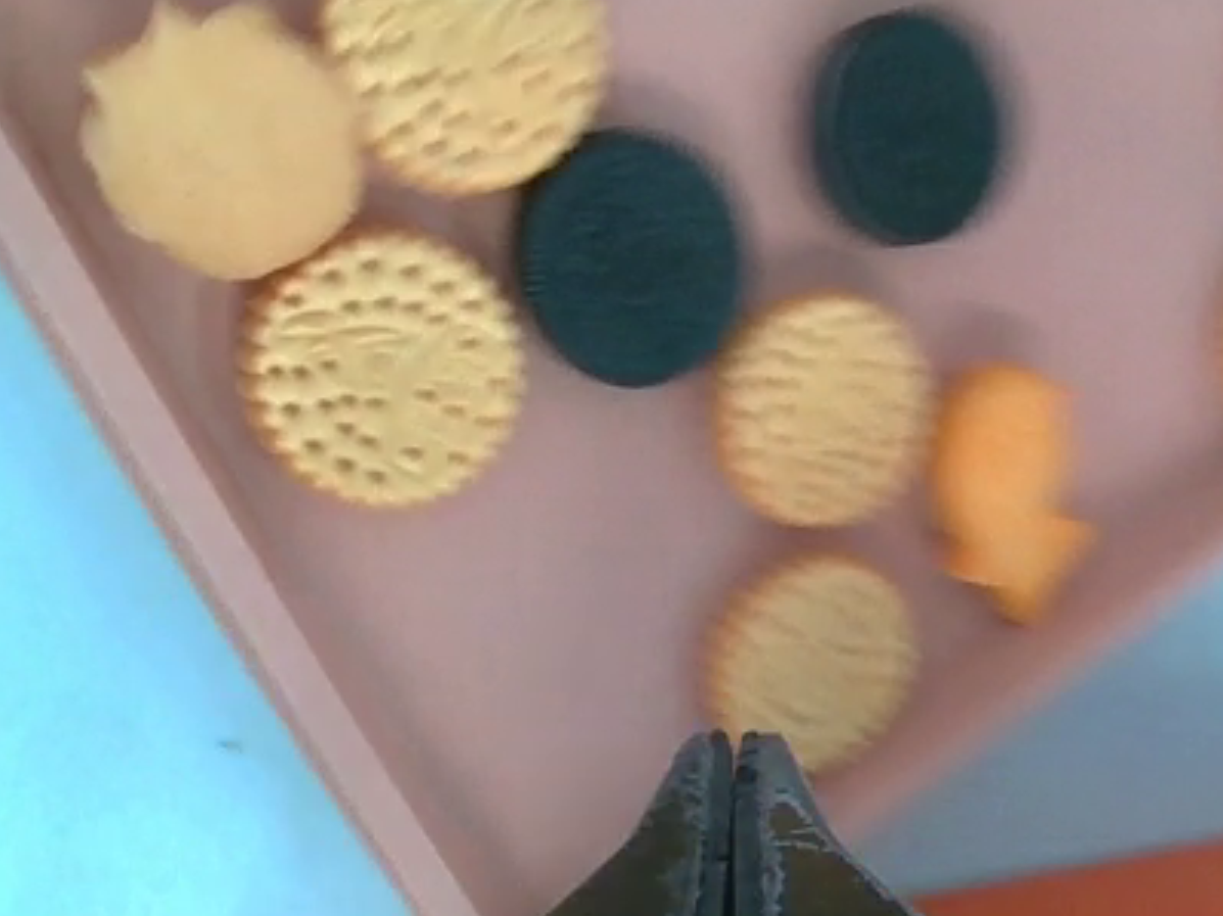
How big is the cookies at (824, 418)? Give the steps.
Physical size ≈ 4.6 cm
Endpoints: (824, 295), (824, 525)
Apparent size = 525 - 295 = 230 px
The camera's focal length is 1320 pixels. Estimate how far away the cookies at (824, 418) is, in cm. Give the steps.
Distance from the camera = focal length · physical size / apparent size = 1320 · 4.6 / 230 = 26.4 cm
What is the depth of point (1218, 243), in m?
0.32
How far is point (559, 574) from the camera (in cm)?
26.0
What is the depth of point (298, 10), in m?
0.22
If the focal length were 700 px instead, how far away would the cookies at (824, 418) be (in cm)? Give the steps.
Distance from the camera = focal length · physical size / apparent size = 700 · 4.6 / 230 = 14.0 cm
